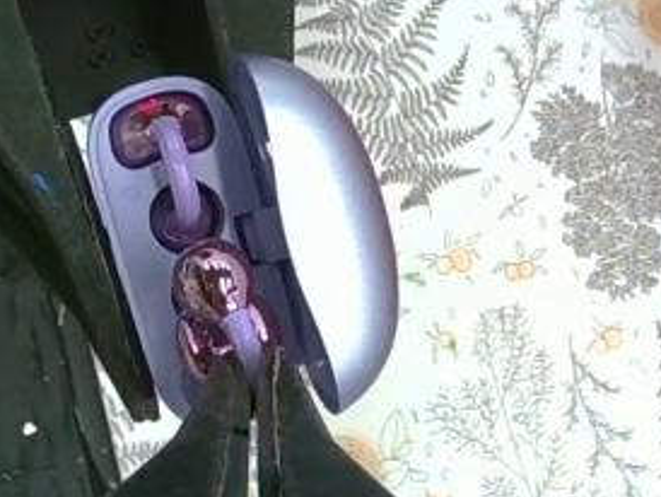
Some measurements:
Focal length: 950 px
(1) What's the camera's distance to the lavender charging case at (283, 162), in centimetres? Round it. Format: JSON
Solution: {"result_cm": 15}
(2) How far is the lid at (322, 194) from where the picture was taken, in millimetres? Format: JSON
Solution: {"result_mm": 149}
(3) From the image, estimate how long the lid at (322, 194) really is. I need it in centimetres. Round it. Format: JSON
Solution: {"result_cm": 6}
